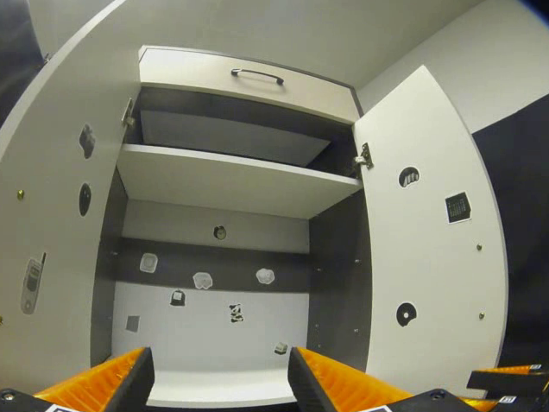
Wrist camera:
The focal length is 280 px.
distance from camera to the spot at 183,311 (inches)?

22.0 inches.

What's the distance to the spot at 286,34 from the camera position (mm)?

1501 millimetres.

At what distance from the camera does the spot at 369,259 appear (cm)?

48.4 centimetres.

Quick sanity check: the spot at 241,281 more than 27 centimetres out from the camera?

Yes.

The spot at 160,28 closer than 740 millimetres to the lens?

No.

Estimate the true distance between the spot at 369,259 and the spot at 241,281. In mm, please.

307 millimetres.

